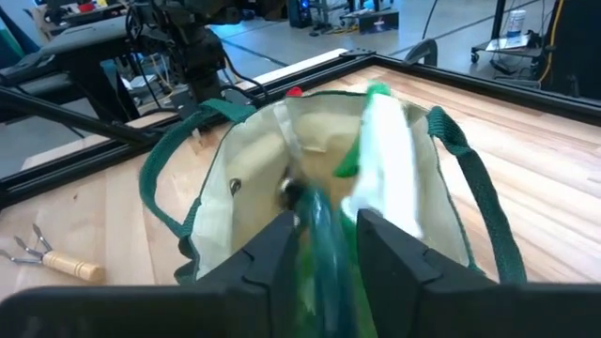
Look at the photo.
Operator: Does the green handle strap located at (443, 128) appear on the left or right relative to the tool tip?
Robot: Should be right.
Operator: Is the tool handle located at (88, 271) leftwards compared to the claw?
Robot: yes
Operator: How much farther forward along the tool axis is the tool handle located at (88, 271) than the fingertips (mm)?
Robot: Roughly 146 mm ahead of the tips.
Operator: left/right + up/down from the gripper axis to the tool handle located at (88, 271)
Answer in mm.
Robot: Shift 217 mm left and 142 mm down.
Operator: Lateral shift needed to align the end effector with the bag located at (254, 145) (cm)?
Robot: 3.4 cm left.
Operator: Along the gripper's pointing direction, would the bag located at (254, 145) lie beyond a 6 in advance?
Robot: no
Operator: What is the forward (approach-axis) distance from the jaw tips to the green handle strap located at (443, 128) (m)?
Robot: 0.069 m forward.
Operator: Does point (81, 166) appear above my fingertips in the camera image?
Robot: Yes.
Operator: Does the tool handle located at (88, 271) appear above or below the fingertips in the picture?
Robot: In the picture, the tool handle located at (88, 271) is below the fingertips.
